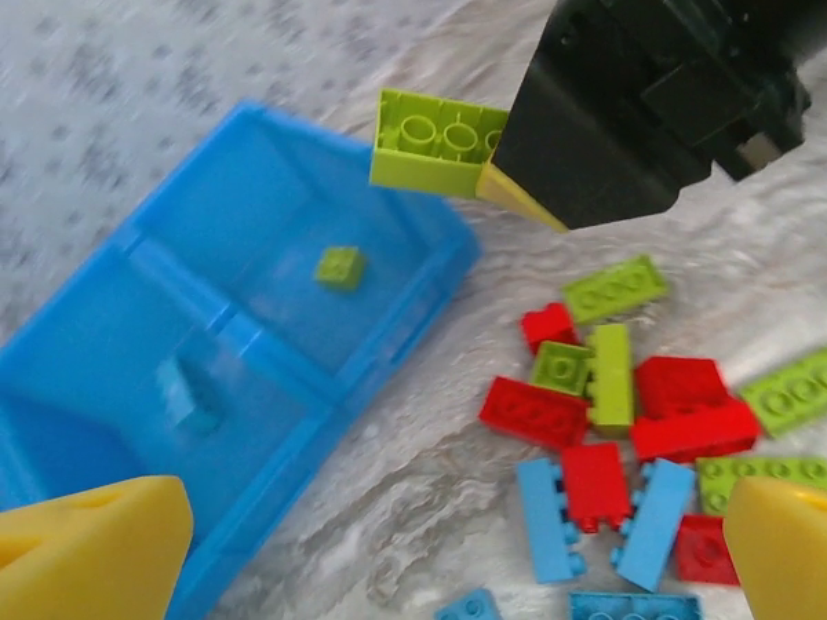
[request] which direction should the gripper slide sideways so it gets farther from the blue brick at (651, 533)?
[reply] Left
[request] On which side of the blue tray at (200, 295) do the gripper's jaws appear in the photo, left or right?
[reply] Right
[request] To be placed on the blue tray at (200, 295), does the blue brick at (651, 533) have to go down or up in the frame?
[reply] Up
